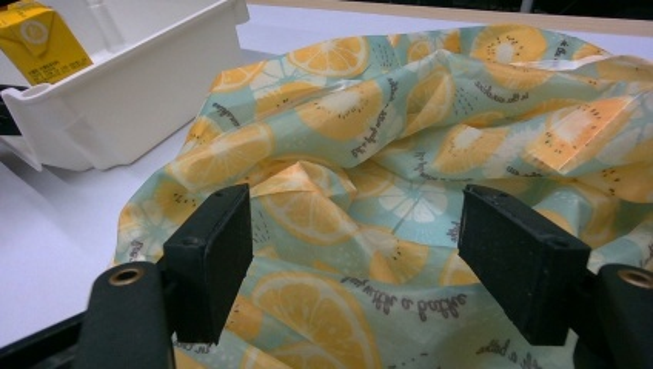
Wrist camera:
How much distance separates the camera from the spot at [431, 123]? Answer: Roughly 20.3 centimetres
How far does the camera sit from the spot at pixel [407, 51]? Answer: Roughly 21.0 centimetres
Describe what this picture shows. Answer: Two black gripper fingers are held over a crumpled pale green sheet printed with yellow fruit slices and writing, with a white bin and a yellow carton at the upper left.
Which is closest to the camera between the spot at pixel [219, 225] and the spot at pixel [264, 268]? Answer: The spot at pixel [219, 225]
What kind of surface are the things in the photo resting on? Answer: They are resting on a plain white surface, like a tabletop.
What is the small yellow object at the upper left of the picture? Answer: It looks like a small carton or box.
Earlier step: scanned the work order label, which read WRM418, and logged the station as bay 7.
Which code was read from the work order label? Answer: WRM418
